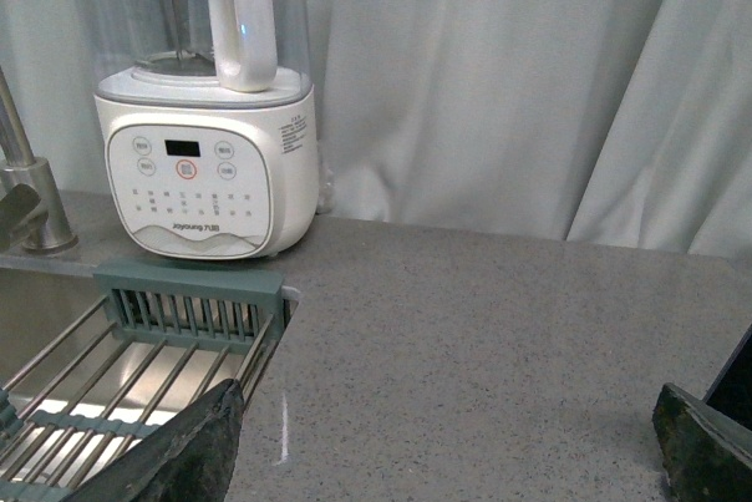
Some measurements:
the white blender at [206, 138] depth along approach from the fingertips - 38 centimeters
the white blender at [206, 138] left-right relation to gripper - Left
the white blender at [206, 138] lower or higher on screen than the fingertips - Higher
